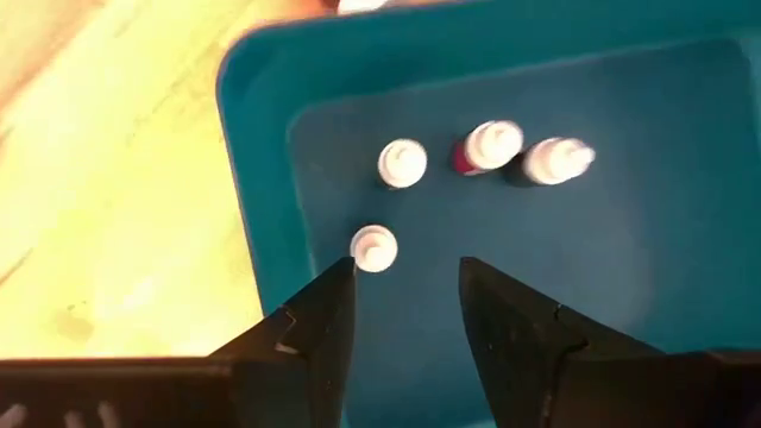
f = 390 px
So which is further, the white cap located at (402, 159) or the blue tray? blue tray
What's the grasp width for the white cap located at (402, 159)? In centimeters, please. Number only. 1.8
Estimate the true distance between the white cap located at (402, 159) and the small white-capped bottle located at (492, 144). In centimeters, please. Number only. 3.4
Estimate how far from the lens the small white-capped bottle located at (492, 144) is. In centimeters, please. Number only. 14.1
